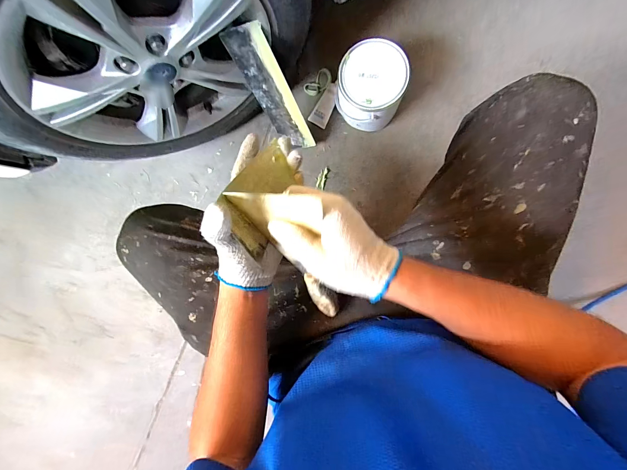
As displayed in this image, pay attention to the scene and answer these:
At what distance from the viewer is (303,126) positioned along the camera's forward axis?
72.0cm

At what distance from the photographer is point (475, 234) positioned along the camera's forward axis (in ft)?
1.184

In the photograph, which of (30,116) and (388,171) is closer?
(30,116)

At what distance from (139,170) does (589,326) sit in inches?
39.50

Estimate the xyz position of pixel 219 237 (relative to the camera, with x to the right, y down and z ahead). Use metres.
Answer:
(-0.084, 0.003, 0.257)

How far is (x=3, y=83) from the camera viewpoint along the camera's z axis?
0.408 meters

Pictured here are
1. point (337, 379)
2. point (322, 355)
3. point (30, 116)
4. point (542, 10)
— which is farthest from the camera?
point (542, 10)

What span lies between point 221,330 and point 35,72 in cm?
52.4

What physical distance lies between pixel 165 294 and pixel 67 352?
0.964 meters

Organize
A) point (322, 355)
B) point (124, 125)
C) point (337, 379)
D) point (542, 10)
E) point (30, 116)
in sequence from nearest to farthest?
point (337, 379) < point (322, 355) < point (30, 116) < point (124, 125) < point (542, 10)

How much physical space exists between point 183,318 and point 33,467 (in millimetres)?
1400

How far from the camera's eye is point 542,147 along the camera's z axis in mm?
335

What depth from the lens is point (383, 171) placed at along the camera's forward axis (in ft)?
2.488

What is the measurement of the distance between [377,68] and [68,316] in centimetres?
123.7

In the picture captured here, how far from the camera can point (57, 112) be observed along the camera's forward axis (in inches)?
20.02

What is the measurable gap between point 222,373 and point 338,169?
59.7 centimetres

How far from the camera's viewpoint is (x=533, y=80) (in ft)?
1.163

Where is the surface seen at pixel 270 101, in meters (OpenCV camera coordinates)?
(-0.100, -0.312, 0.672)

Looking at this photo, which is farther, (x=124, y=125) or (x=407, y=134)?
(x=407, y=134)

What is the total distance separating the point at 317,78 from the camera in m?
0.789

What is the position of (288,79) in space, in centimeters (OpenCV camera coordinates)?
(-5.7, -35.2, 65.1)

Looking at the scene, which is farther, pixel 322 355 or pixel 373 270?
pixel 322 355

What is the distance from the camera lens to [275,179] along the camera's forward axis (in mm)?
344
